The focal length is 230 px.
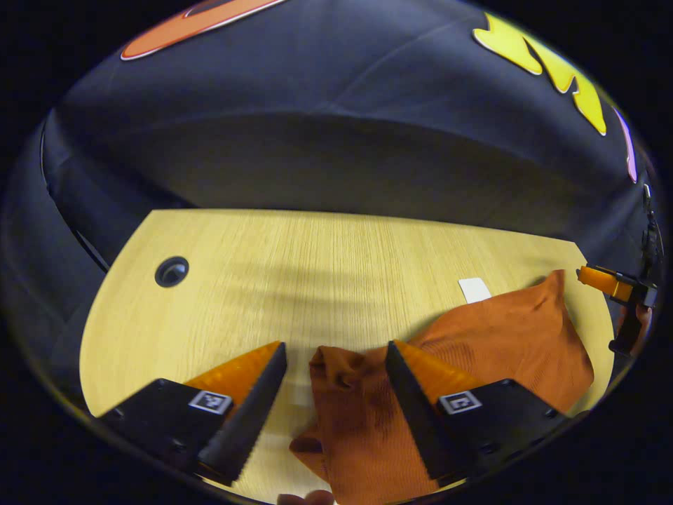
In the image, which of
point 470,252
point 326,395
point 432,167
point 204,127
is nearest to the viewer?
point 326,395

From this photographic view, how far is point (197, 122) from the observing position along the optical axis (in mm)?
195

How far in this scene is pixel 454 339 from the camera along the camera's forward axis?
18.6 centimetres

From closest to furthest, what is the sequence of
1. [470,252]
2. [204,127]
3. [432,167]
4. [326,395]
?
1. [326,395]
2. [204,127]
3. [432,167]
4. [470,252]

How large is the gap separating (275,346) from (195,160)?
0.972ft

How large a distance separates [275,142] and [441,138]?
0.674 ft

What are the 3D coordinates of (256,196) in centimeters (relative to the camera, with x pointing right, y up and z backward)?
(-12.4, 9.8, -32.1)

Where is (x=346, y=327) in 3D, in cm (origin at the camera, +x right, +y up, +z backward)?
(1.0, -8.8, -21.8)

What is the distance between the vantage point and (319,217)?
1.114 ft

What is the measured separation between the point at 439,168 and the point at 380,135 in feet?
0.328

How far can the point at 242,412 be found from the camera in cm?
6.5

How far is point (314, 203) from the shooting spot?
33.3 cm

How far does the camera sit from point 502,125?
0.624 feet

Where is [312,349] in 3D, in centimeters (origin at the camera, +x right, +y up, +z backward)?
(-2.4, -10.6, -19.7)

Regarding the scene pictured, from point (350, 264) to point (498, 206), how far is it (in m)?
0.297

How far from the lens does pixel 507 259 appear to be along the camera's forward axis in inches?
11.94

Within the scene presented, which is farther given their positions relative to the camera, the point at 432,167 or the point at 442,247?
the point at 442,247

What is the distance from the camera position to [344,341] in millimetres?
205

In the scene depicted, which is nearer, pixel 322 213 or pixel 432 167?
pixel 432 167

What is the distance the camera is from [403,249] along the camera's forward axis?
0.304m

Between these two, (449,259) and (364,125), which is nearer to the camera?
(364,125)

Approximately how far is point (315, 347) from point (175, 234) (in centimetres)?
30.3

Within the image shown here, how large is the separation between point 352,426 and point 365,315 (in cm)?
13.3
